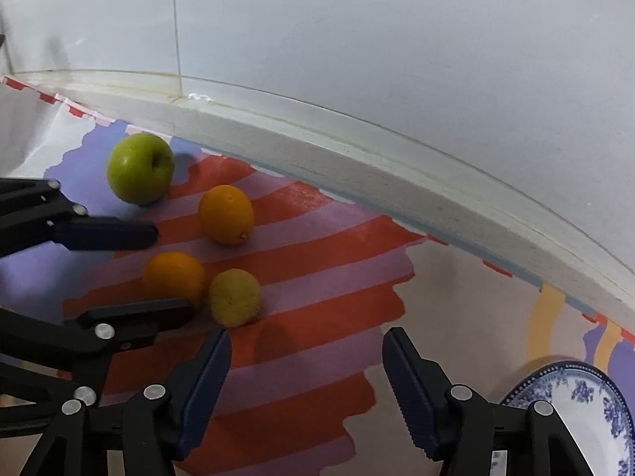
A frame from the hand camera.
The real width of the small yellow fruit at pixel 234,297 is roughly 3 centimeters.
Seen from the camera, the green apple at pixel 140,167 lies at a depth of 16 centimeters.
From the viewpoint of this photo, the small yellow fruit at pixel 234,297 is 13 centimeters away.
